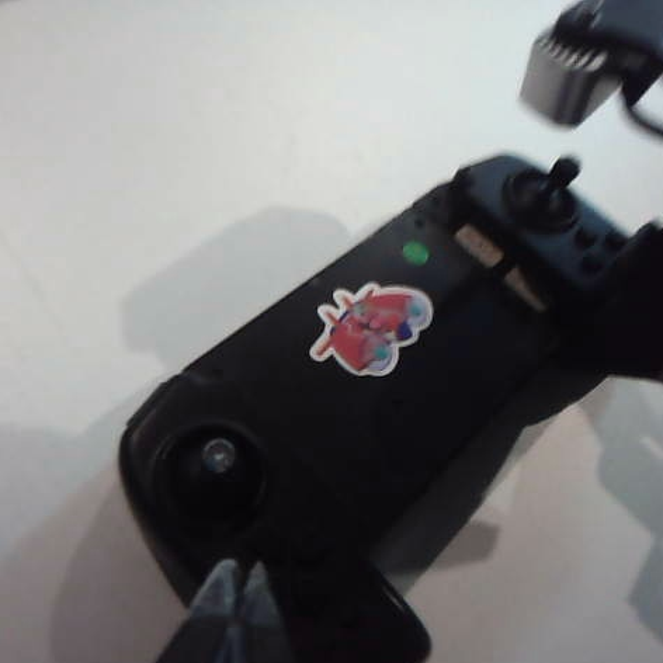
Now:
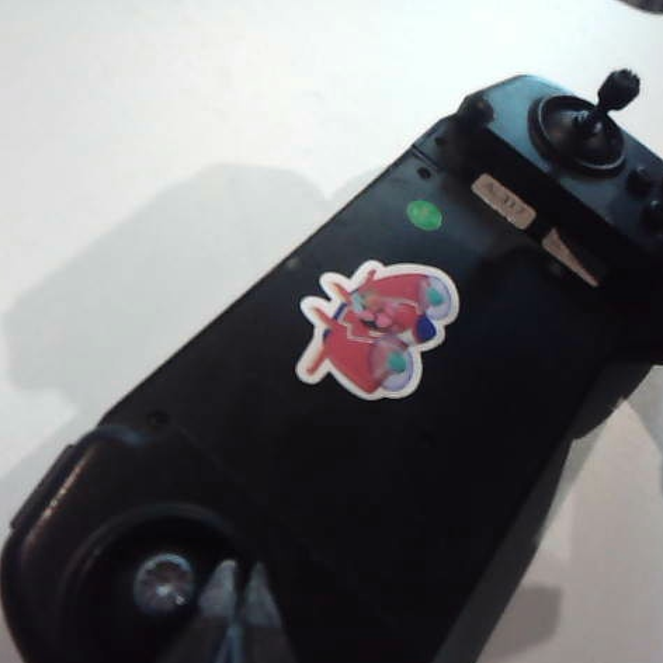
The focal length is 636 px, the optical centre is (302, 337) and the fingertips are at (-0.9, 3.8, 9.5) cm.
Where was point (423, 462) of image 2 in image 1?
[390, 418]
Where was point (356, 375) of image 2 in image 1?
[350, 359]
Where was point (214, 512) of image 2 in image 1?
[247, 428]
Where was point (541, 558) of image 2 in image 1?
[488, 505]
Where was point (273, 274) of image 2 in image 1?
[301, 288]
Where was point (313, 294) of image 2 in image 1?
[327, 303]
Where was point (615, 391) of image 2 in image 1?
[567, 393]
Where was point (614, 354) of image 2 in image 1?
[552, 361]
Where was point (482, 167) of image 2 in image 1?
[465, 220]
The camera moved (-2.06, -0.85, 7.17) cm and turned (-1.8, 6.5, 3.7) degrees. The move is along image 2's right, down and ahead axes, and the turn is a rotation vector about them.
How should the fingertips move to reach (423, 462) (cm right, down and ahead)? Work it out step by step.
In image 1: (390, 418)
Lens distortion: small
With the camera's turn undone = (390, 418) rotated by (1.8, -6.5, -3.7) degrees = (321, 394)
Parallax in x = 321 − 423 = -102 px
Pixels from centre = 321 − 302 = 19 px
Depth = (focal length × move right − pixels from centre × move ahead) ÷ parallax = (636 × (-2.06) − 19 × 7.17) ÷ (-102) = (-1310.16 − 136.23) ÷ (-102) = -1446.39 ÷ (-102) = 14.2 cm
Right of the camera = (x − centre x) × depth ÷ focal length = (423 − 302) × 14.2 ÷ 636 = 2.7 cm
Down from the camera = (y − centre y) × depth ÷ focal length = (462 − 337) × 14.2 ÷ 636 = 2.8 cm
From the fingertips = (right, down, depth) − fingertips = (2.7, 2.8, 14.2) − (-0.9, 3.8, 9.5) = (3.6, -1.0, 4.7) cm
Between the fingers? no
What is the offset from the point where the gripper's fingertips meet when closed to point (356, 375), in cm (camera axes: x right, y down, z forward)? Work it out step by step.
In image 1: (350, 359)
Lens distortion: small
With the camera's turn undone = (350, 359) rotated by (1.8, -6.5, -3.7) degrees = (278, 338)
Parallax in x = 278 − 356 = -78 px
Pixels from centre = 278 − 302 = -24 px
Depth = (focal length × move right − pixels from centre × move ahead) ÷ parallax = (636 × (-2.06) − (-24) × 7.17) ÷ (-78) = (-1310.16 − (-172.08)) ÷ (-78) = -1138.08 ÷ (-78) = 14.6 cm
Right of the camera = (x − centre x) × depth ÷ focal length = (356 − 302) × 14.6 ÷ 636 = 1.2 cm
Down from the camera = (y − centre y) × depth ÷ focal length = (375 − 337) × 14.6 ÷ 636 = 0.9 cm
From the fingertips = (right, down, depth) − fingertips = (1.2, 0.9, 14.6) − (-0.9, 3.8, 9.5) = (2.1, -2.9, 5.1) cm
Between the fingers? no
